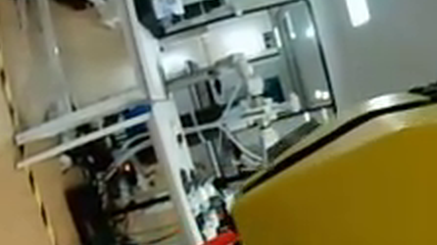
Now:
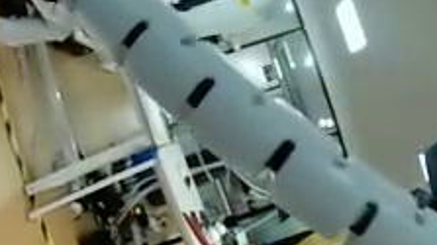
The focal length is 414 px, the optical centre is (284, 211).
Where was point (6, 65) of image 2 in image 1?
[5, 15]
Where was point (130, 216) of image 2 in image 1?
[119, 172]
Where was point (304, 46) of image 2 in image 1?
[306, 16]
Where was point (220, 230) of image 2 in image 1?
[209, 191]
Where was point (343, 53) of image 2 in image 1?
[346, 27]
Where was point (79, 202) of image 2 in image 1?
[68, 155]
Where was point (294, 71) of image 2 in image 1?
[294, 41]
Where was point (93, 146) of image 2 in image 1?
[86, 98]
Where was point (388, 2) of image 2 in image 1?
out of view
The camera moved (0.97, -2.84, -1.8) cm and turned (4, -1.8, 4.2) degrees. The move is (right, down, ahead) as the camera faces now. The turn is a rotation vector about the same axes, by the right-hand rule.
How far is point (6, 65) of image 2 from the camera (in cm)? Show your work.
In image 1: (5, 15)
Lens distortion: too large to triangulate
Depth ≈ 175.6 cm
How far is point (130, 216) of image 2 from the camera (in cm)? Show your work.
In image 1: (119, 172)
Lens distortion: too large to triangulate
Depth ≈ 284.7 cm
